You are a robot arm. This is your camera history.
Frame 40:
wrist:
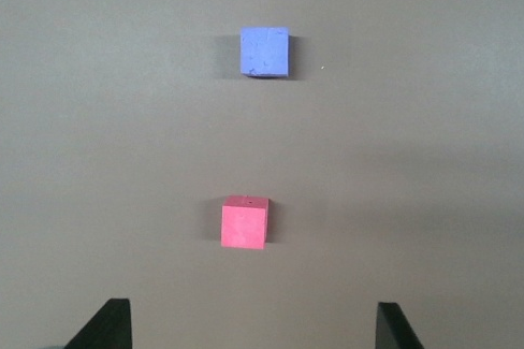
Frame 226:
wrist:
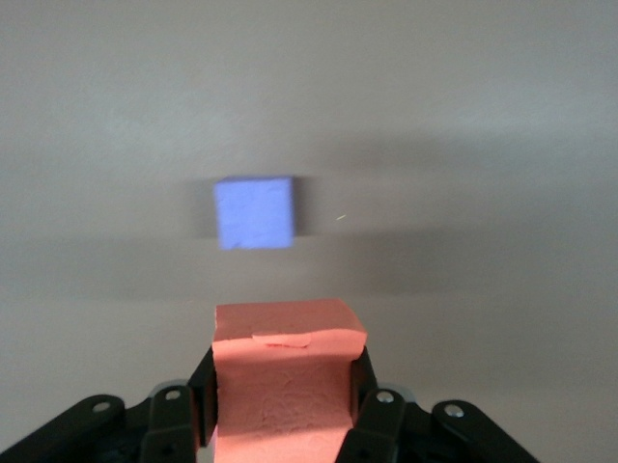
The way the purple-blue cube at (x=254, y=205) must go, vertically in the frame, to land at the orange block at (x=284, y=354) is down.
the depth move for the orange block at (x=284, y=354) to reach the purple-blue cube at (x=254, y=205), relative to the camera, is farther
